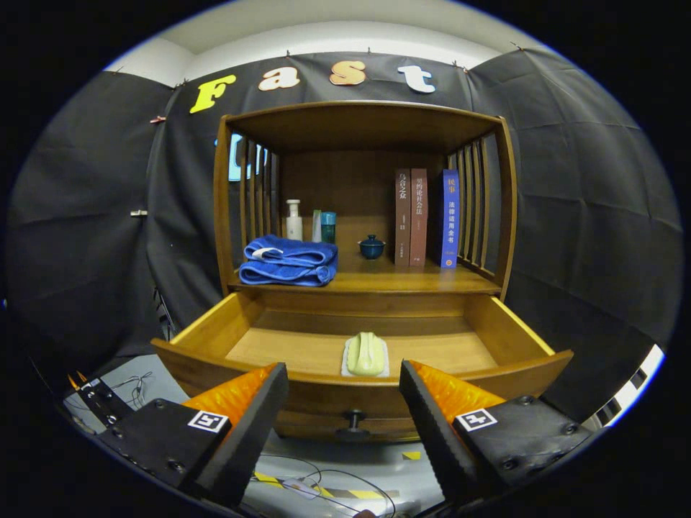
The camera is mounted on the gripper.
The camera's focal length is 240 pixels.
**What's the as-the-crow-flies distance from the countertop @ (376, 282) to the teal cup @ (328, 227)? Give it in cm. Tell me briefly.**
Close to 23.4 cm.

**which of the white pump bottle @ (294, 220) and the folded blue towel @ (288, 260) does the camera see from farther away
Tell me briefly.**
The white pump bottle, it's more distant.

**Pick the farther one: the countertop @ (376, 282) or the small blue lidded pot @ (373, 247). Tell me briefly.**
That's the small blue lidded pot.

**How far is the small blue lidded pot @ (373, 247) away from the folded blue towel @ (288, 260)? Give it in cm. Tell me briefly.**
It comes to 25.1 cm.

